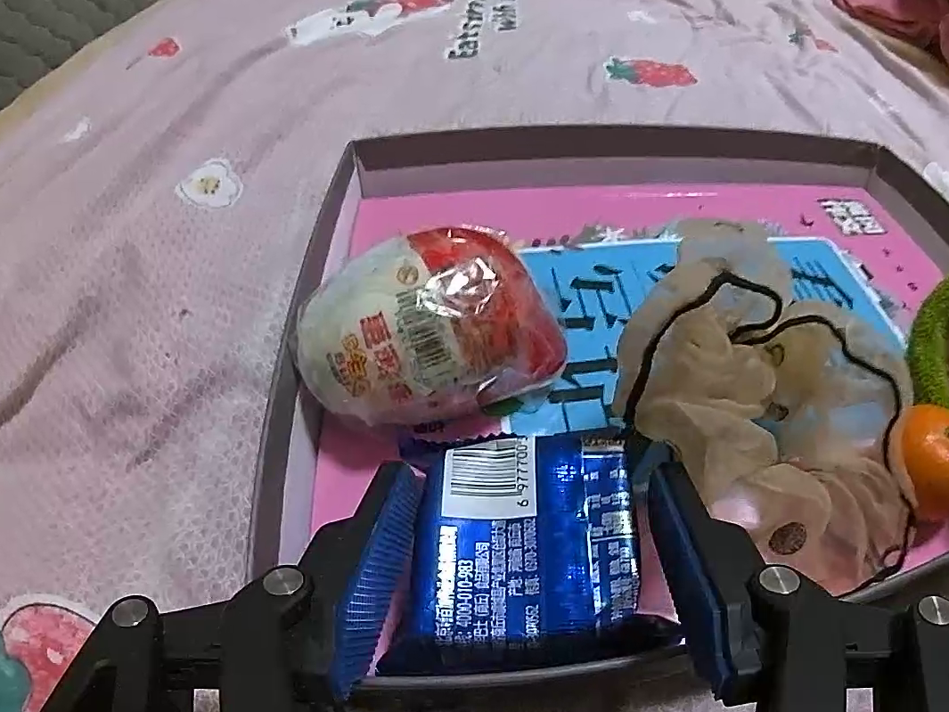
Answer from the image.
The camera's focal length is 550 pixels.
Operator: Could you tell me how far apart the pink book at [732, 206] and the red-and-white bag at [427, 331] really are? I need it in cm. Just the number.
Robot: 18.5
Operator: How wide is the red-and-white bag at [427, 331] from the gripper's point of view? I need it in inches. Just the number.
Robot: 2.8
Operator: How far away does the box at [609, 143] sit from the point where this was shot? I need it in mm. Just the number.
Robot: 259
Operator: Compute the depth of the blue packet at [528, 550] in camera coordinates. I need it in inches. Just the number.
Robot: 4.4
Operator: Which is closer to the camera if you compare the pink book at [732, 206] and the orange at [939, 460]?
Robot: orange
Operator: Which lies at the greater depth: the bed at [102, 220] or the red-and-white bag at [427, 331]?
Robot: bed
